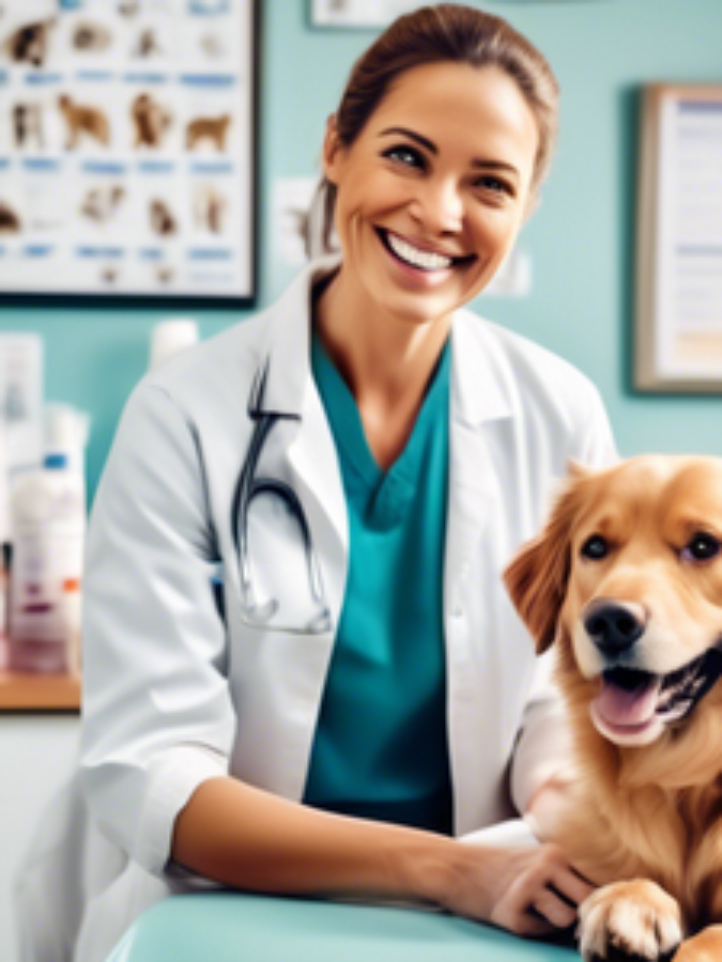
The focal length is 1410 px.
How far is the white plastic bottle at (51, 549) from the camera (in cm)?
219.3
